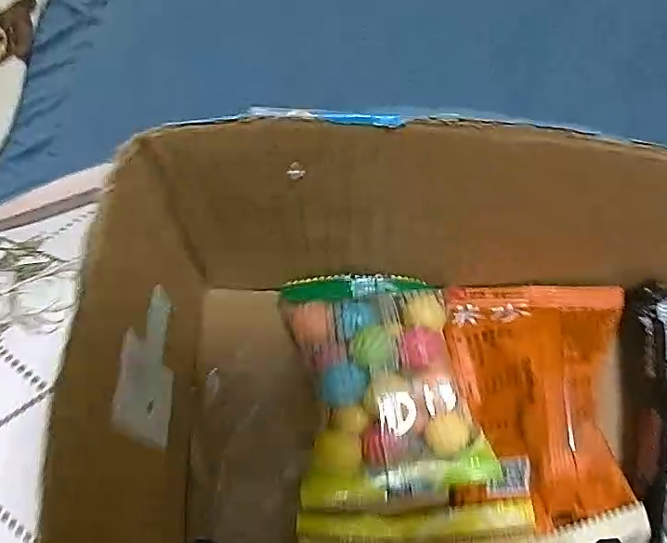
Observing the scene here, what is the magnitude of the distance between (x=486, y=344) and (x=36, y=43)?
0.964m

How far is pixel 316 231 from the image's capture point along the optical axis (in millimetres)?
209

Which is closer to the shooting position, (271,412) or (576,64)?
(271,412)

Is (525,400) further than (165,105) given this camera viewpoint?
No

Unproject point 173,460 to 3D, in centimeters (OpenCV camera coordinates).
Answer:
(-6.2, 6.9, 20.1)

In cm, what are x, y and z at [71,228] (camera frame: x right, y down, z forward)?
(-14.5, -3.0, 29.4)

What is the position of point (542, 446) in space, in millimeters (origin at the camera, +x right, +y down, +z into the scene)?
(77, 63, 192)

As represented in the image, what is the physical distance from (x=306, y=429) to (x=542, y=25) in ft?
2.383

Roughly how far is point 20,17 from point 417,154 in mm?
979

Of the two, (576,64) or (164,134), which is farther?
(576,64)

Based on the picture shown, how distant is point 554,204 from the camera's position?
0.612 feet

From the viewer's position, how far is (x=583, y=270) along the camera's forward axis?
8.74 inches

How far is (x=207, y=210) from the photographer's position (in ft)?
0.651

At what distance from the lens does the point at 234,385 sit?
0.759 feet

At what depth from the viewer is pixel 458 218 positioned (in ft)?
0.653

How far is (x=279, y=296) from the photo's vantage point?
24.7 cm

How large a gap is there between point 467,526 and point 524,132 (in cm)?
13.5

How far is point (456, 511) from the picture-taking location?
187 millimetres

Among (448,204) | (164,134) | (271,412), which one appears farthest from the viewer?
(271,412)

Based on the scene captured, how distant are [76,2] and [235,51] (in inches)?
15.09

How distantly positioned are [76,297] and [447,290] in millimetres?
147

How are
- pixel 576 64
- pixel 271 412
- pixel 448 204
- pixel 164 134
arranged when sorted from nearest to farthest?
pixel 164 134, pixel 448 204, pixel 271 412, pixel 576 64

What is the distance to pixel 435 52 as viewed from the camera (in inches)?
28.43
